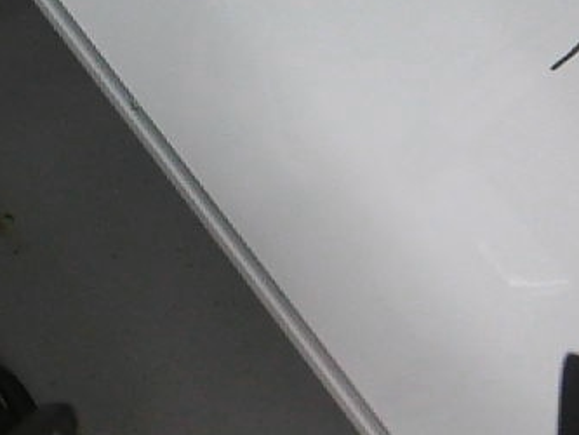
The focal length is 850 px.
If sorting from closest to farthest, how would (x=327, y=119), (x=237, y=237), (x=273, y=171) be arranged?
(x=327, y=119), (x=273, y=171), (x=237, y=237)

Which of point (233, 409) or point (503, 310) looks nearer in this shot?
point (503, 310)

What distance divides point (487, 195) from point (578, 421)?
28.4cm

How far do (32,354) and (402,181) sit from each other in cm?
86.5

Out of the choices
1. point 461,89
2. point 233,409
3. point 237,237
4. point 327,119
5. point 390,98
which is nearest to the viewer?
point 461,89

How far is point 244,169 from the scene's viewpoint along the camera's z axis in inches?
18.81

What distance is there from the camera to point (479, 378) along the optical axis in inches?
16.29

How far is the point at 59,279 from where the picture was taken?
119.0 centimetres

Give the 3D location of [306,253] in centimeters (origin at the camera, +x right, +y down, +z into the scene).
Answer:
(1.0, 1.9, 46.6)

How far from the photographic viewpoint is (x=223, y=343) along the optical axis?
1.177m

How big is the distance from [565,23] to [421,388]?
19.8 centimetres

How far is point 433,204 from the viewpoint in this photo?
403mm

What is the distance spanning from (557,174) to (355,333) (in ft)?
0.494

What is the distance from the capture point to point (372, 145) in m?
0.416

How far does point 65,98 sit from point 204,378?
460 millimetres

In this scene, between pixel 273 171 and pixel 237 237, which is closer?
pixel 273 171

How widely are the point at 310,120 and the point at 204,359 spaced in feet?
2.560

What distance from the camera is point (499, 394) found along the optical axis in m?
0.408

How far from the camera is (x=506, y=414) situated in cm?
40.9

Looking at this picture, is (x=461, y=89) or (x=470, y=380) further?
(x=470, y=380)

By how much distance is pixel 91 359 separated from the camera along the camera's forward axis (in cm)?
115.8

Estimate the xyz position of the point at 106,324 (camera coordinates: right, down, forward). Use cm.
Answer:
(-24.9, 14.6, 117.5)

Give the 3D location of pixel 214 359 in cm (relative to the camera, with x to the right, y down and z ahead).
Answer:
(-10.2, 19.3, 116.9)
